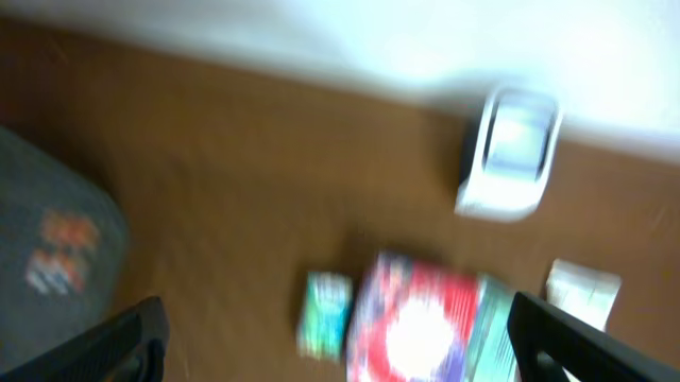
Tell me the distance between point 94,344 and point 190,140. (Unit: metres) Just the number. 0.401
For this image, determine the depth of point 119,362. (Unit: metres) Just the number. 0.077
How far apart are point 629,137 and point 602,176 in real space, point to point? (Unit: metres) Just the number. 0.074
